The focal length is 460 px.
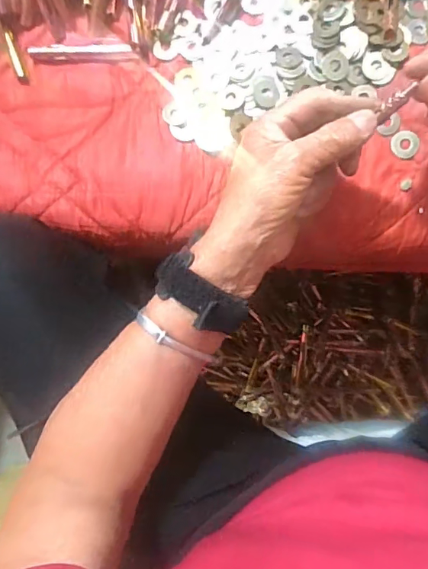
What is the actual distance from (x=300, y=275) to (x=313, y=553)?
1.303 ft

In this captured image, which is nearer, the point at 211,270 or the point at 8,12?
the point at 211,270

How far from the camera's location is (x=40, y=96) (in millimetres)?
388

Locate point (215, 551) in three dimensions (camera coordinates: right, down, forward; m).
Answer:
(0.001, 0.173, 0.294)

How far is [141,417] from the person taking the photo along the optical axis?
11.75 inches

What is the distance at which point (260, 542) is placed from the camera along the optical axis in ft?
0.977

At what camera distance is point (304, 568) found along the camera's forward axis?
0.270 meters

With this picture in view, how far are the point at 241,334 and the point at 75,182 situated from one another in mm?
369

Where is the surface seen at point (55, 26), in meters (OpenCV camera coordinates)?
(-0.127, -0.207, 0.386)

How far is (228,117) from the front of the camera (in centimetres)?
37.1

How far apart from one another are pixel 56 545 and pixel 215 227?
21.0cm

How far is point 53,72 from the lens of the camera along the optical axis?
15.19 inches

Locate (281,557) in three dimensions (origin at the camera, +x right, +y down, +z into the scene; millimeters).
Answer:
(42, 171, 282)

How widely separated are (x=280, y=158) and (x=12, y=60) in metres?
0.251

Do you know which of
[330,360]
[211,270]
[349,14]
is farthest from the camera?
[330,360]

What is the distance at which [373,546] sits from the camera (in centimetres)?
27.7

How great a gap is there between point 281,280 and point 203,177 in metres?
0.293

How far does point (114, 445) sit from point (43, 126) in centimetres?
26.0

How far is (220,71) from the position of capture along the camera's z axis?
1.228 ft

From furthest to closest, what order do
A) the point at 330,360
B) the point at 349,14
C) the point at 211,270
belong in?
the point at 330,360, the point at 349,14, the point at 211,270

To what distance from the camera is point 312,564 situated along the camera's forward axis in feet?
0.894

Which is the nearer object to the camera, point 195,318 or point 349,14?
point 195,318

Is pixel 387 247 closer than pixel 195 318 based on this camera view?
No
